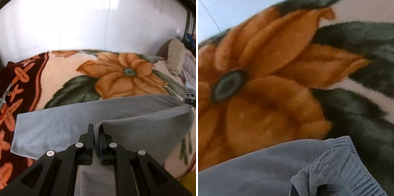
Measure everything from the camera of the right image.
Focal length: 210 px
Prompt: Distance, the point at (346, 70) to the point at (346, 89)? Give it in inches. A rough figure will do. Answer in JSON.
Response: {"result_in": 2}

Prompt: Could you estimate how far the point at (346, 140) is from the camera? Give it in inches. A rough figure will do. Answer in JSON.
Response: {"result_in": 7}

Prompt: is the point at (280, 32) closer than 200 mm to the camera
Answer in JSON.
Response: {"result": false}

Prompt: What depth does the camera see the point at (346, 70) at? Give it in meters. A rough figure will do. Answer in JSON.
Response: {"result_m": 0.29}

